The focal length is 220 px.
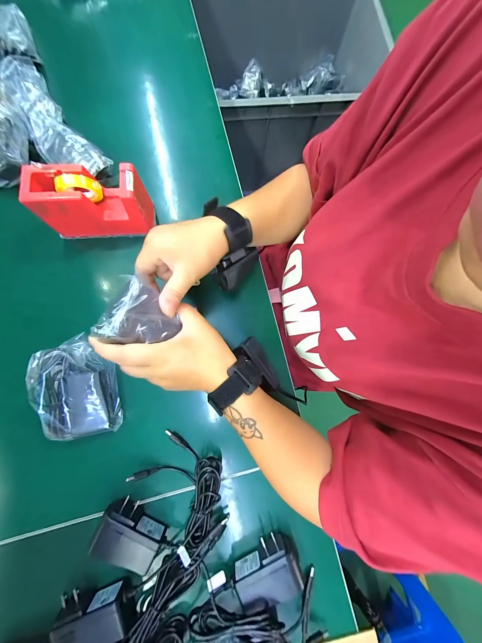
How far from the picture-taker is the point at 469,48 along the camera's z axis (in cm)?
12.7

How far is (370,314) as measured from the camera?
19.8cm

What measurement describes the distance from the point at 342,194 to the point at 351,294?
0.090 m

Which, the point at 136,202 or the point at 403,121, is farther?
the point at 136,202

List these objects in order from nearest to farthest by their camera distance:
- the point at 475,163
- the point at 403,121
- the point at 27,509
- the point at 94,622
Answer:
the point at 475,163 → the point at 403,121 → the point at 94,622 → the point at 27,509

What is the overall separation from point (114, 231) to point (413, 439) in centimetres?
40.8

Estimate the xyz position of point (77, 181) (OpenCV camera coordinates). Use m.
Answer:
(-0.189, -0.161, 0.259)

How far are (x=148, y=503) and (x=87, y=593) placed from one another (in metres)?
0.103

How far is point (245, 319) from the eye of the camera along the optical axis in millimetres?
333

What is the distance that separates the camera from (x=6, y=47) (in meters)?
0.338

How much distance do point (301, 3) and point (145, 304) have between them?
1.066 m

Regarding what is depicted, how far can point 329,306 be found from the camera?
0.785ft

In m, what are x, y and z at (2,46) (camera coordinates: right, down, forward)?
(-0.359, -0.413, 0.338)

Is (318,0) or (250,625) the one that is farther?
(318,0)

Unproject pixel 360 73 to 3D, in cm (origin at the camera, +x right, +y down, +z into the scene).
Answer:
(37.3, -77.6, 70.3)

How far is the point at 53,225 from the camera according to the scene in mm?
297

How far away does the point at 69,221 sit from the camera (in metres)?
0.292

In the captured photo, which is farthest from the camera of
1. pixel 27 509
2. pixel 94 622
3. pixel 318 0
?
pixel 318 0

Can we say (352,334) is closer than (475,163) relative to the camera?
No

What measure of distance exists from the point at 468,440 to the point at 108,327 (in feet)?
0.900

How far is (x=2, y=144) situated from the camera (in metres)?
0.297

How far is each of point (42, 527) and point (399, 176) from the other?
19.58 inches

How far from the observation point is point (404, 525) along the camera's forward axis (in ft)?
0.539
